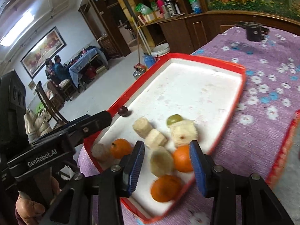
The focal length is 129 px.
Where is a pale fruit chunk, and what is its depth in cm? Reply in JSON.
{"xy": [161, 161], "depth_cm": 13.6}
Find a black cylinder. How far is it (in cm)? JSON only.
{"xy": [254, 31], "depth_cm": 28.2}
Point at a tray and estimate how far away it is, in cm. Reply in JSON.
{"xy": [199, 99], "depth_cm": 22.3}
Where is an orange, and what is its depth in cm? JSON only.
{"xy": [183, 158], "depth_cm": 13.7}
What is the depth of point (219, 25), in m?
1.02
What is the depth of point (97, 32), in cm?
343.8
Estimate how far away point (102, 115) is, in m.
0.13
